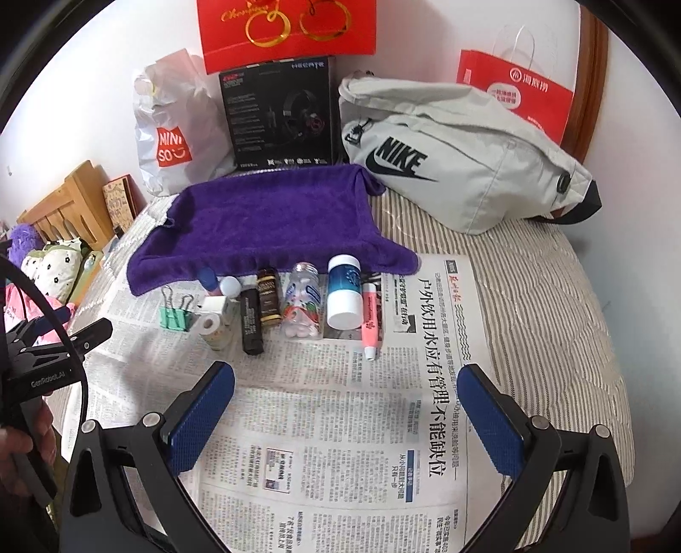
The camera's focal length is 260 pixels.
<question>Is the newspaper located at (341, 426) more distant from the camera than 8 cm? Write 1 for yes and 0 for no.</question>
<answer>1</answer>
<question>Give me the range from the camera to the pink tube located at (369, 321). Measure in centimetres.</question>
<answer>26.2</answer>
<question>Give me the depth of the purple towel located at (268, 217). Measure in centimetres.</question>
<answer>38.5</answer>
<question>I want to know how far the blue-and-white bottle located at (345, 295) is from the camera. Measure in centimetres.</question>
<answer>25.6</answer>
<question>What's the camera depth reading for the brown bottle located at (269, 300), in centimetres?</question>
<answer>28.2</answer>
